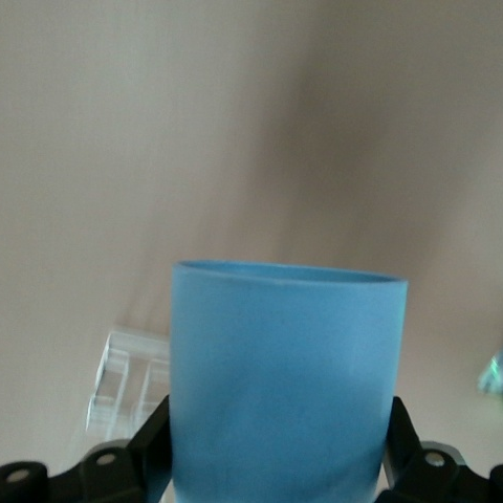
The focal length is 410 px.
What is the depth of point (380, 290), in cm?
10.4
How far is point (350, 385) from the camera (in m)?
0.105
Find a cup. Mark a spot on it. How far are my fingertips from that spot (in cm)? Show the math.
Where the fingertips would meet: at (283, 409), depth ≈ 16.4 cm
Cup: at (286, 350), depth ≈ 9.8 cm
Ahead = object depth - fingertip depth = 9.8 - 16.4 = -6.6 cm
Right of the fingertips ≈ 0.5 cm
Down from the fingertips ≈ -3.9 cm
Total distance = √(ahead² + right² + down²) = √((-6.6)² + 0.5² + (-3.9)²) = 7.7 cm
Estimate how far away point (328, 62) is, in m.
0.382
